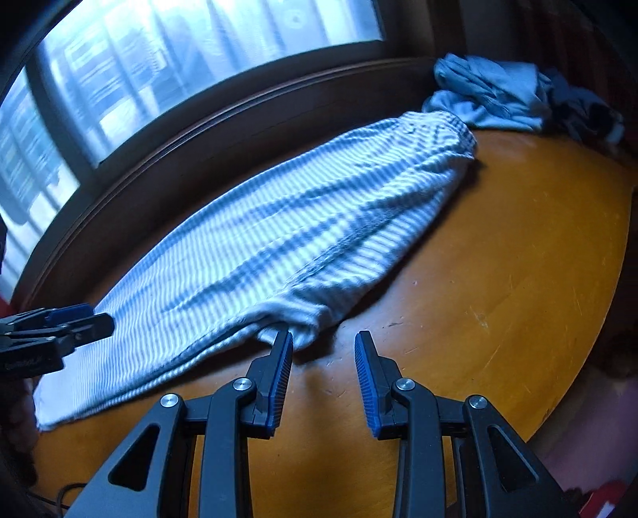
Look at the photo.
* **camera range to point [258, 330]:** 14.6cm
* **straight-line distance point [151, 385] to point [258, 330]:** 11.7cm
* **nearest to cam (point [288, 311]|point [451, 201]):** point [288, 311]
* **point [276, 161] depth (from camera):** 37.9cm
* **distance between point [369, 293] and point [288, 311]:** 5.5cm
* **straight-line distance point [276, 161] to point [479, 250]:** 33.9cm
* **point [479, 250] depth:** 15.4cm
